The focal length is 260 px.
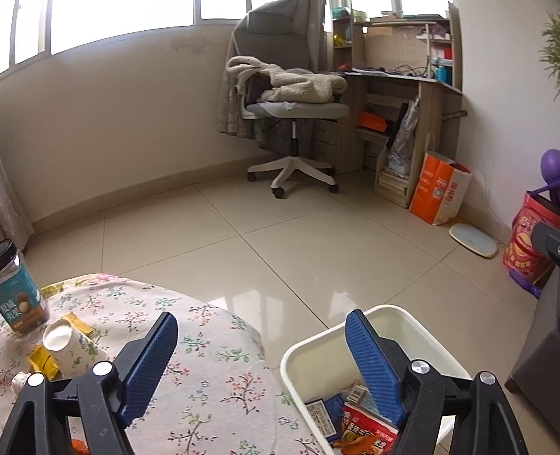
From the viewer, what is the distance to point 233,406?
0.238 metres

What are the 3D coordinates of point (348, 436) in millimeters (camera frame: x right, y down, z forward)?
(133, 371, 344)

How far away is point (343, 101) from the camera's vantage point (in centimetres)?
150.4

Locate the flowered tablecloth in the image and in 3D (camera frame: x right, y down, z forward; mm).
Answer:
[208, 395], at (-81, 195, 248)

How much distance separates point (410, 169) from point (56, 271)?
71.01 inches

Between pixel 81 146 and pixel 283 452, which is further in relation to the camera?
pixel 81 146

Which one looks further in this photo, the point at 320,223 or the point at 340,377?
the point at 320,223

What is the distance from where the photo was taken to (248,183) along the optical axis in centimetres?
157.4

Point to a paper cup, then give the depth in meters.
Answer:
(60, 341), 0.207 meters

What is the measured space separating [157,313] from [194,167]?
1.362 m

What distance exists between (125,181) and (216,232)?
0.786 meters

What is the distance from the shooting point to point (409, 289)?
2.537 ft

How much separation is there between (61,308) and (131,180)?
1239mm

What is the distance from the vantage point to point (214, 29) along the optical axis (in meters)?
1.232

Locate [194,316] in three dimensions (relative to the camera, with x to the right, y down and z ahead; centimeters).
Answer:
(-13.1, 13.5, 36.6)

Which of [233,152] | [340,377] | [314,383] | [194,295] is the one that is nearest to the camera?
[314,383]

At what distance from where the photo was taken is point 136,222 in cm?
117.9

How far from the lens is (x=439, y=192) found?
1085mm

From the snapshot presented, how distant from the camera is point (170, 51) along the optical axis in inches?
46.07
